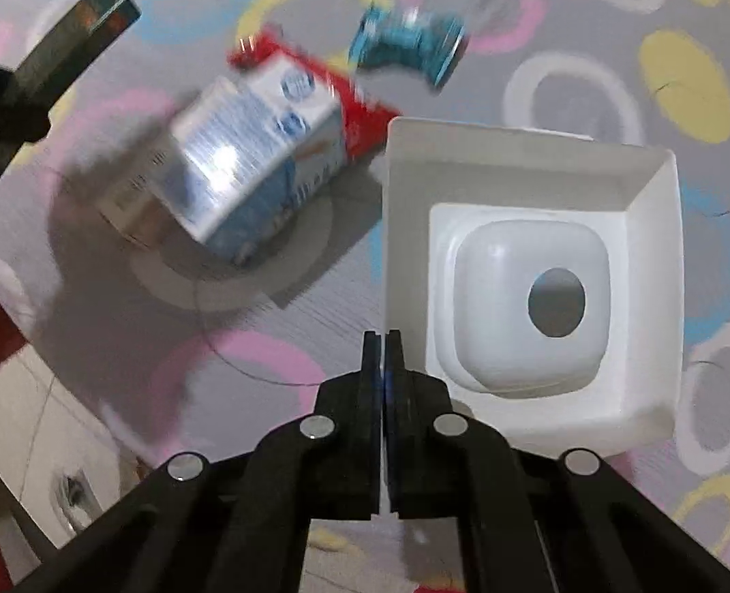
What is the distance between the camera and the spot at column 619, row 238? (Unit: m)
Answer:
0.153 m
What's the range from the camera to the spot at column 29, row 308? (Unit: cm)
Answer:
22.3 cm
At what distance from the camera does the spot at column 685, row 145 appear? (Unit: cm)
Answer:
22.7 cm
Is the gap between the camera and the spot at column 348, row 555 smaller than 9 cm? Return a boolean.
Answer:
False
